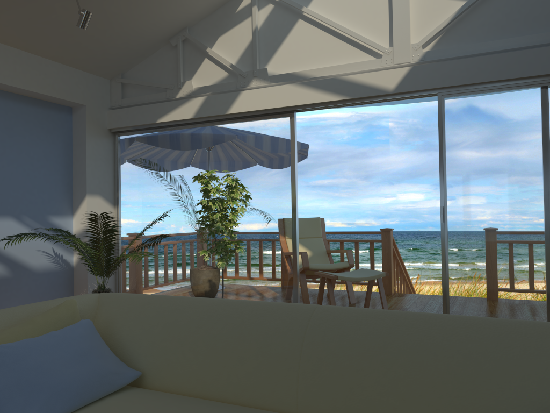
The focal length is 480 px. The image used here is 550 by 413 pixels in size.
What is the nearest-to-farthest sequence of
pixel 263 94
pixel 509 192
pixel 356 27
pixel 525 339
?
pixel 525 339 → pixel 509 192 → pixel 356 27 → pixel 263 94

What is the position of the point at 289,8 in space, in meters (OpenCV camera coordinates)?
(0.13, -1.85, 4.45)

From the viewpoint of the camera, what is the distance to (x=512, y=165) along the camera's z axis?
11.8ft

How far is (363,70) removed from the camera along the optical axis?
4.06 metres

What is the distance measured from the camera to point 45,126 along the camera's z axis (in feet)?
15.7

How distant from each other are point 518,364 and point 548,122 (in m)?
2.70

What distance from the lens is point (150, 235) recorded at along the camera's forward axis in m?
5.15

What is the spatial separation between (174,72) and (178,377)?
3.84 m

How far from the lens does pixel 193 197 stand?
4912mm

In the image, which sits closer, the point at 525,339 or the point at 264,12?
the point at 525,339

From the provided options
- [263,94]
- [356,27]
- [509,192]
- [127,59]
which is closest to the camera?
[509,192]

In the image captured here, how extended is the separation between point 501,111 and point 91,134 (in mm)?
3943

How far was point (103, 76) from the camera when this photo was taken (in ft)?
17.1

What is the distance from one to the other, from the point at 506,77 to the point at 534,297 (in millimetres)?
1648

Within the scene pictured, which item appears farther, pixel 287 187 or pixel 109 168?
pixel 109 168

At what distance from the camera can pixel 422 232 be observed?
10219mm

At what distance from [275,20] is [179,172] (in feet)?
5.90

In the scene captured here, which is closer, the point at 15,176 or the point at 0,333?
the point at 0,333

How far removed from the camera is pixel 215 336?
1842mm

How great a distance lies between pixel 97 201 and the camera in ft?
16.8

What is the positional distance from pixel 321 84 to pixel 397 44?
71 centimetres

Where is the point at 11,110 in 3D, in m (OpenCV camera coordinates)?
(-2.46, -0.90, 4.45)

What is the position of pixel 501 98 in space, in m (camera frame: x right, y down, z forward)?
(1.73, -0.83, 3.65)
